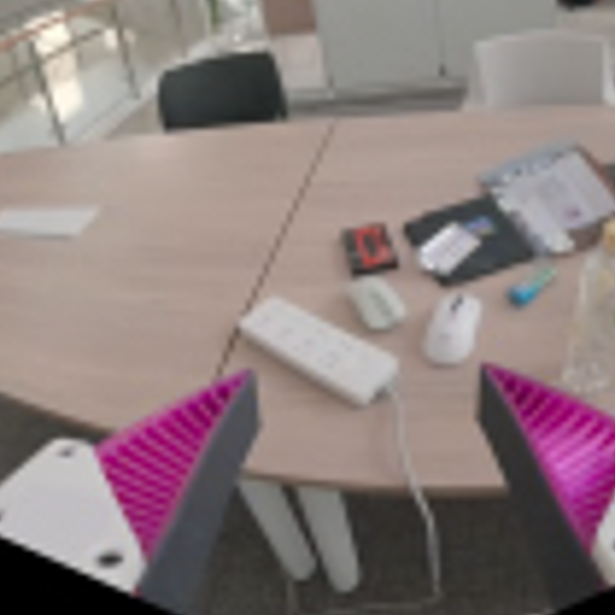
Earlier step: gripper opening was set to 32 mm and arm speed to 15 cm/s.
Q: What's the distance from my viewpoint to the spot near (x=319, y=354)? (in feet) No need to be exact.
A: 2 feet
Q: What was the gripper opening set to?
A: 32 mm.
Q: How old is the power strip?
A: The photo can't show how old it is.
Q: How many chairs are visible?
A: Two chairs.
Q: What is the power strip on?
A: The wooden table.
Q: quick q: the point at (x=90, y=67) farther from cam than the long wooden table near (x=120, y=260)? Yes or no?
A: yes
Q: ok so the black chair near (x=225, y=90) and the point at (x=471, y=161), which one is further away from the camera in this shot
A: the black chair near (x=225, y=90)
